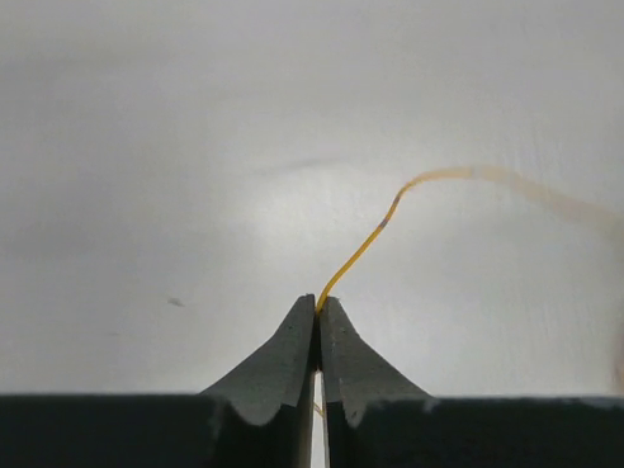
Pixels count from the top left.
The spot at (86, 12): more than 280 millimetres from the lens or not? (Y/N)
N
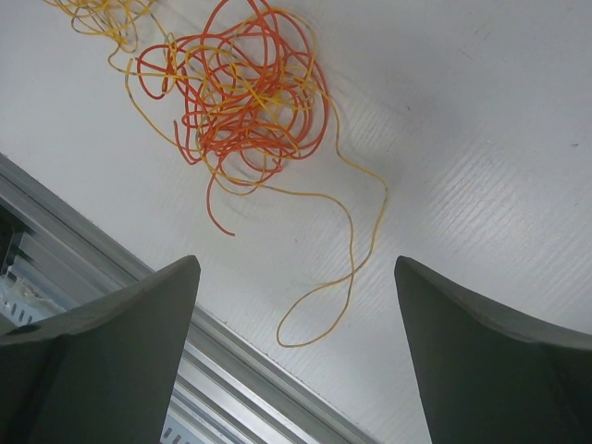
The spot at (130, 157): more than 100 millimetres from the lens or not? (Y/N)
Y
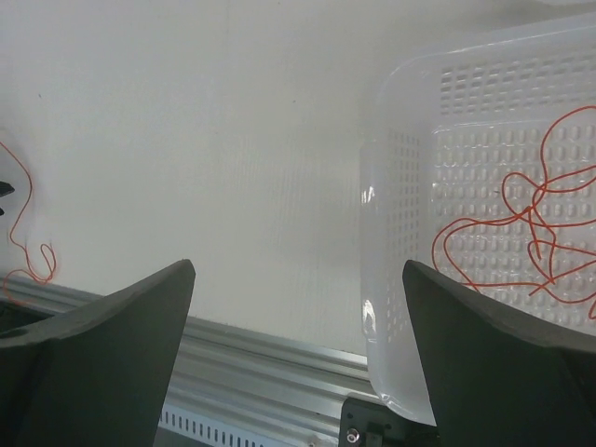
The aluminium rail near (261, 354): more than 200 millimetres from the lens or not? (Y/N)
Y
